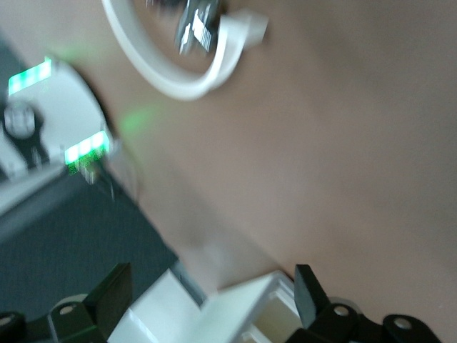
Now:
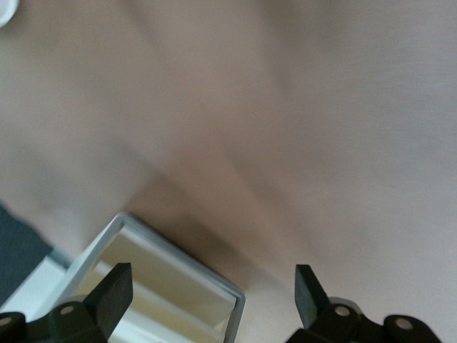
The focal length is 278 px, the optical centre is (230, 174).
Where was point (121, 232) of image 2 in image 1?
[276, 293]
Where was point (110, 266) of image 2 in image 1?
[263, 333]
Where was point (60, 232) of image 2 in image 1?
[200, 266]
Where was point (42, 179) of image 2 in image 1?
[200, 219]
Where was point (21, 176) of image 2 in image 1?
[181, 213]
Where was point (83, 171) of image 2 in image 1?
[247, 222]
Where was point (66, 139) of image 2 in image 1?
[240, 190]
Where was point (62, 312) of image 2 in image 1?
on the gripper
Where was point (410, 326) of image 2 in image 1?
on the gripper
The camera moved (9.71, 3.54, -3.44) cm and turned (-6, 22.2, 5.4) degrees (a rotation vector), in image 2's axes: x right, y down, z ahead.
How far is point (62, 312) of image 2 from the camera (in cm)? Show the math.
Match in image 1: it moves with the camera, so can't triangulate
Estimated depth: about 10.2 cm
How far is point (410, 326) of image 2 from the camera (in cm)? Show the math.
Match in image 1: it moves with the camera, so can't triangulate
Estimated depth: about 9.3 cm
